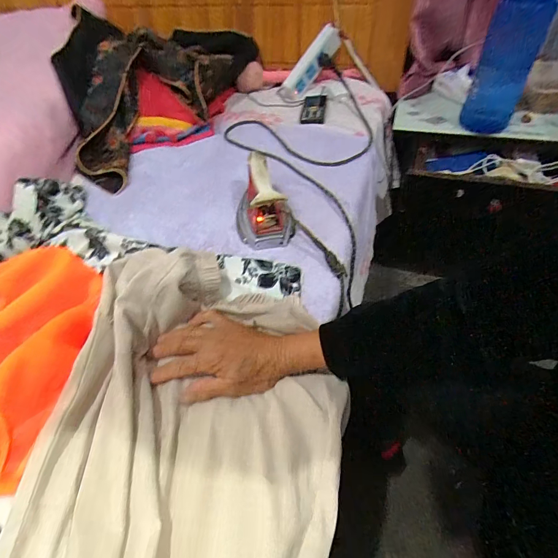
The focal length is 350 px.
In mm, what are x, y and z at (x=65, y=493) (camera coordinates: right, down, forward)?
(-200, 201, 327)

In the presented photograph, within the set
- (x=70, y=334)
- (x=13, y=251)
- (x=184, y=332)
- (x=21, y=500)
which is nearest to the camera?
(x=21, y=500)

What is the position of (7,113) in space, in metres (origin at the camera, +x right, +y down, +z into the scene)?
(-0.505, -0.308, 0.650)

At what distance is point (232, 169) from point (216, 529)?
59.5cm

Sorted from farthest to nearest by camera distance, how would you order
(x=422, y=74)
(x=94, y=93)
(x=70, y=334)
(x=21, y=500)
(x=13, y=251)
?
(x=422, y=74) → (x=94, y=93) → (x=13, y=251) → (x=70, y=334) → (x=21, y=500)

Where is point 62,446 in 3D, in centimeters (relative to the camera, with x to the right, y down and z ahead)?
(-21.1, 16.4, 34.1)

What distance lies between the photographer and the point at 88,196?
2.173 feet

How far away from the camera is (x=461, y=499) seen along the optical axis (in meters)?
0.730

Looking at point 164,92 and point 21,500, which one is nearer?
point 21,500

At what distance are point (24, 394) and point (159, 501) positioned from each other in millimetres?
165

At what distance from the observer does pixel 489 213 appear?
0.776 metres

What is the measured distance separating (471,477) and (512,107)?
0.803 metres

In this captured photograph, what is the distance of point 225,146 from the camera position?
0.750 meters

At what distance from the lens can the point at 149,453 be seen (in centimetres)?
33.4

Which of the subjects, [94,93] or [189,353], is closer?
[189,353]

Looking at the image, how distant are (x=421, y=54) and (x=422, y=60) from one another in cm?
1.7

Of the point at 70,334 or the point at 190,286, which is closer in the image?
the point at 70,334

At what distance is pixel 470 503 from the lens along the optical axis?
72.3 cm

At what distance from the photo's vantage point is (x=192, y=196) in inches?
25.79

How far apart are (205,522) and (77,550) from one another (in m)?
0.103

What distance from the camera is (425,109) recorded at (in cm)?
85.9

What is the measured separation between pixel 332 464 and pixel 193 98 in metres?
0.789

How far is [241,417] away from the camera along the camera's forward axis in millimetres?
372
